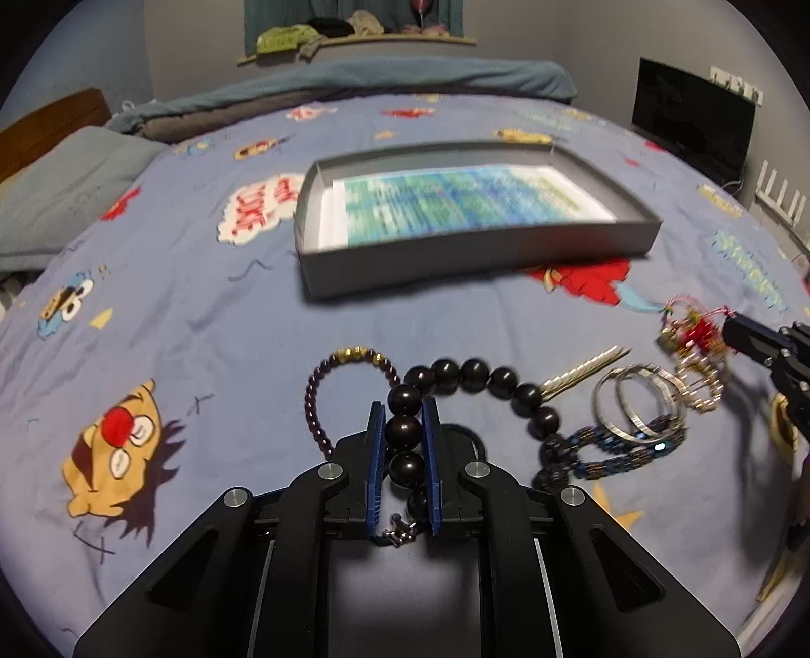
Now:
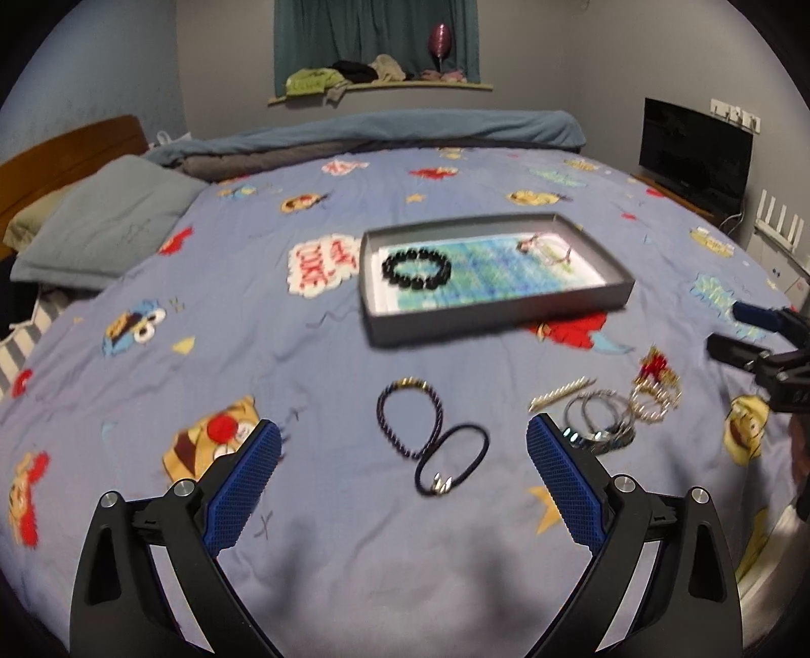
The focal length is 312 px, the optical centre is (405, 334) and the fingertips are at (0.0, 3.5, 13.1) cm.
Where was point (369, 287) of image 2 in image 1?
[312, 224]
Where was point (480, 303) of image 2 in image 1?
[459, 233]
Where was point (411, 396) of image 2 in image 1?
[359, 375]
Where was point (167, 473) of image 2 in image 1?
[68, 485]
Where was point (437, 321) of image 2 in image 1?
[398, 260]
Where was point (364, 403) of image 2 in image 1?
[289, 387]
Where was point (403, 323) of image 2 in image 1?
[347, 263]
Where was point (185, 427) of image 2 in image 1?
[89, 424]
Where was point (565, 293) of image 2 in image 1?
[574, 227]
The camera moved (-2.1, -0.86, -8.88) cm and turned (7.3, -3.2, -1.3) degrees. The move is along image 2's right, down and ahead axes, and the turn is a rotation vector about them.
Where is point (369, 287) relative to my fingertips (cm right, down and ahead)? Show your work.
Match in image 1: (312, 224)
Lens distortion: too large to triangulate
Estimated depth: about 33.7 cm
Right of the camera = (x - centre x) * depth / focal length = (369 - 405) * 33.7 / 312 = -3.9 cm
Down from the camera = (y - centre y) * depth / focal length = (287 - 334) * 33.7 / 312 = -5.1 cm
From the fingertips = (right, down, depth) - fingertips = (-3.9, -5.1, 33.7) - (0.0, 3.5, 13.1) = (-3.9, -8.6, 20.6) cm
Would closing now pinch that exact spot? no
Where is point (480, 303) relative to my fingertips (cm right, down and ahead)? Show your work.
Match in image 1: (459, 233)
Lens distortion: too large to triangulate
Estimated depth: about 26.6 cm
Right of the camera: about 6.6 cm
Down from the camera: about -2.7 cm
From the fingertips = (right, down, depth) - fingertips = (6.6, -2.7, 26.6) - (0.0, 3.5, 13.1) = (6.6, -6.2, 13.5) cm
Would closing now pinch that exact spot? no
